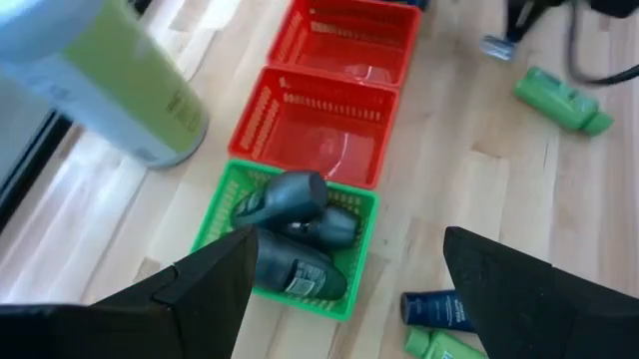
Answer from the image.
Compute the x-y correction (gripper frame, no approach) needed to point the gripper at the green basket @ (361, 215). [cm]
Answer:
right by 2.7, then down by 8.1
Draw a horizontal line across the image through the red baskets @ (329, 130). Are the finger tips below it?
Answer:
yes
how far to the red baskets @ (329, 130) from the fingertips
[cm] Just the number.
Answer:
28.4
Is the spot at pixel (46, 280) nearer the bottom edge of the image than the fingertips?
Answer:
yes
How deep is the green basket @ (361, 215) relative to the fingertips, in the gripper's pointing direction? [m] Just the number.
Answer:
0.185
